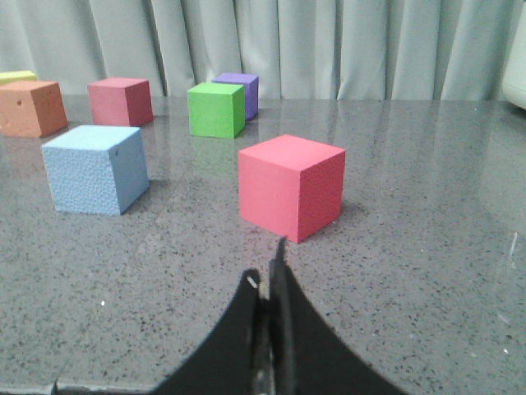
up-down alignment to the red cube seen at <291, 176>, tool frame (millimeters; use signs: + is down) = 22
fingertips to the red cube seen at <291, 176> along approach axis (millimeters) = 173
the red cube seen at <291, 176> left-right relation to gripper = right
